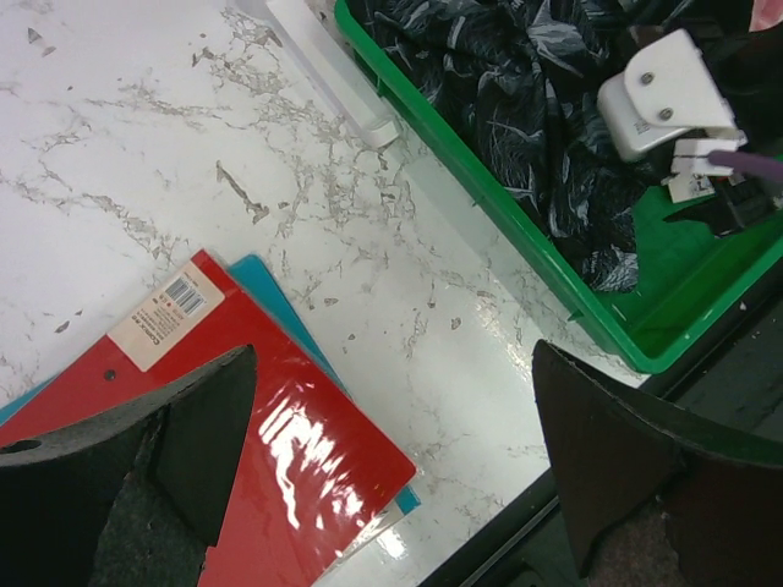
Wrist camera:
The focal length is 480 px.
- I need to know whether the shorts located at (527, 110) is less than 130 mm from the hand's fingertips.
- No
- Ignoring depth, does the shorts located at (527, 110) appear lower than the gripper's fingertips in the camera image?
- No.
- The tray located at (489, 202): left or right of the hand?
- From what I can see, right.
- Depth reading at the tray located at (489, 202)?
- Roughly 368 mm from the viewpoint.
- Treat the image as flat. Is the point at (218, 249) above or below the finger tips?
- The point at (218, 249) appears above the finger tips in the image.
